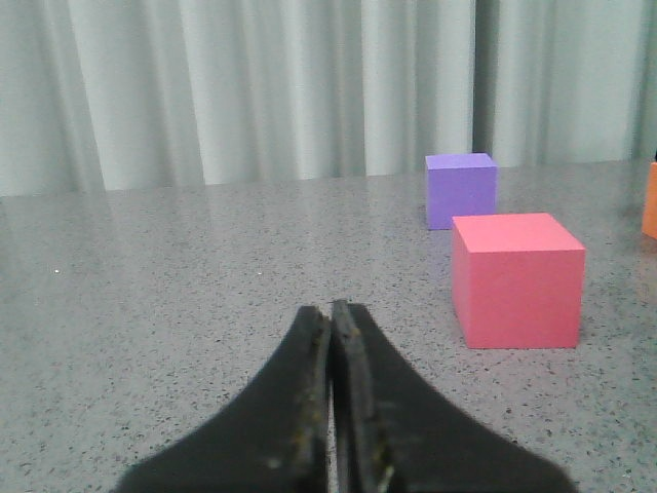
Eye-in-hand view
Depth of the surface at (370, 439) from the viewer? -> 70 millimeters.
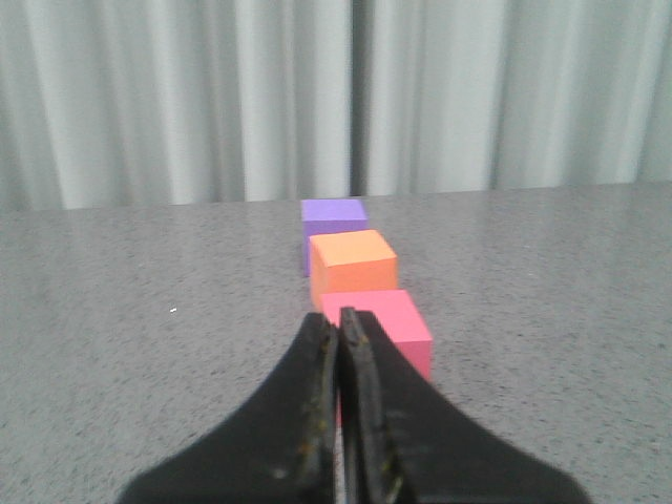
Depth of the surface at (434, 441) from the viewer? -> 65 millimeters.
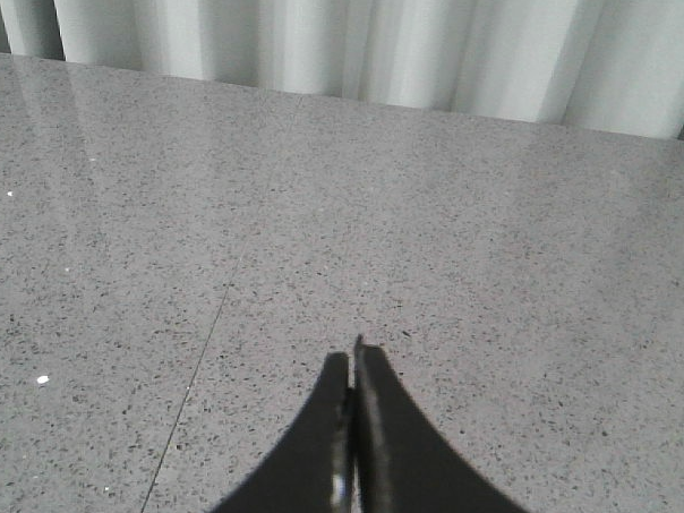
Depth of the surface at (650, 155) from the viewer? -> 607 millimeters.
